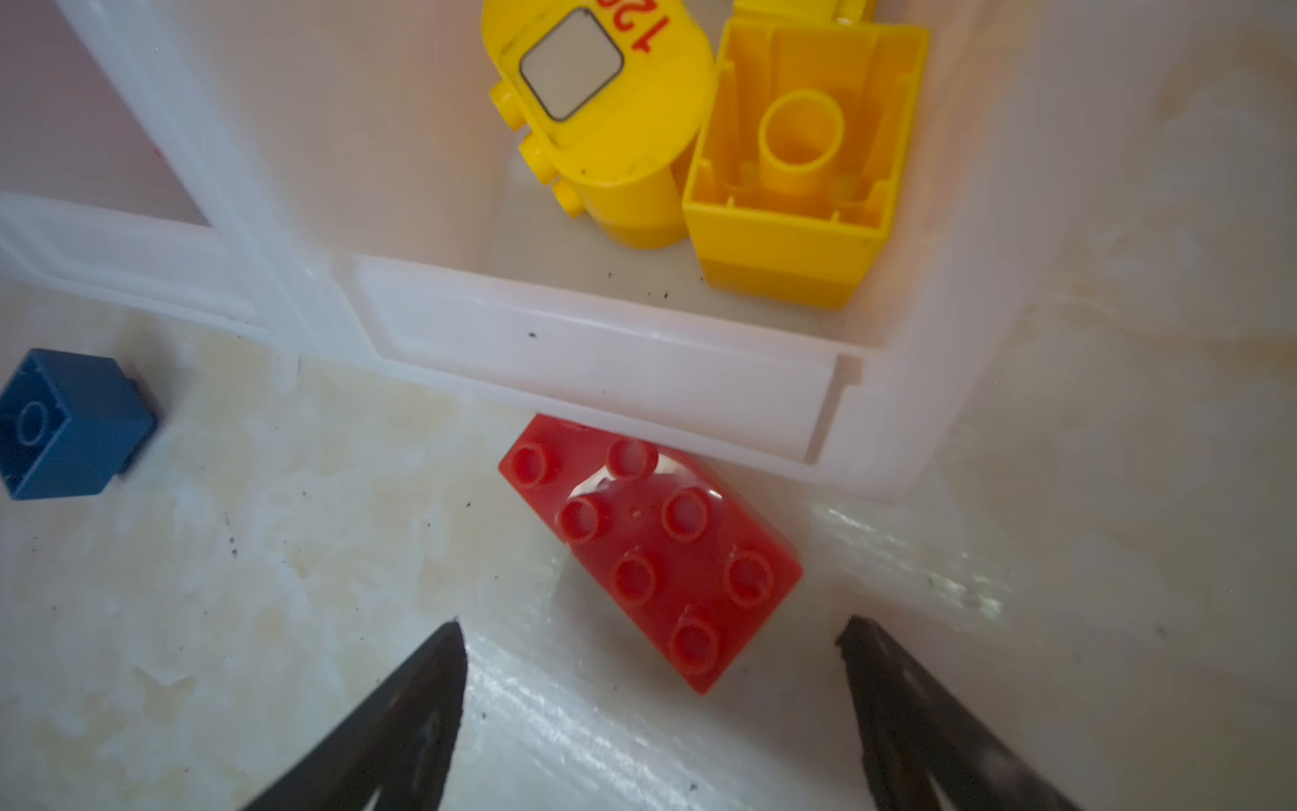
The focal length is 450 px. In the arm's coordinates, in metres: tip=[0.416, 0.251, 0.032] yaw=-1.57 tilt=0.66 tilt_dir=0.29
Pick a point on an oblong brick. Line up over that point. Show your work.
Oblong brick: pixel (649, 548)
Going straight down, the gripper lands at: (652, 654)
Gap right in the image ≈ 0.000 m
Gap up in the image ≈ 0.020 m
Image right, in the arm's axes = (cos(yaw), sin(yaw)) = (cos(-1.57), sin(-1.57)) = (0.001, -1.000)
Image up, in the arm's axes = (-sin(yaw), cos(yaw)) = (1.000, 0.001)
Move = gap right × image right + gap up × image up = 0.000 × (0.001, -1.000) + 0.020 × (1.000, 0.001) = (0.020, 0.000) m
Target = tip + move = (0.416, 0.251) + (0.020, 0.000) = (0.436, 0.251) m
Length of the move = √(0.020² + 0.000²) = 0.02000 m
Lined up before moving (within 0.02 m)? 0.02000 ≥ 0.02, so no
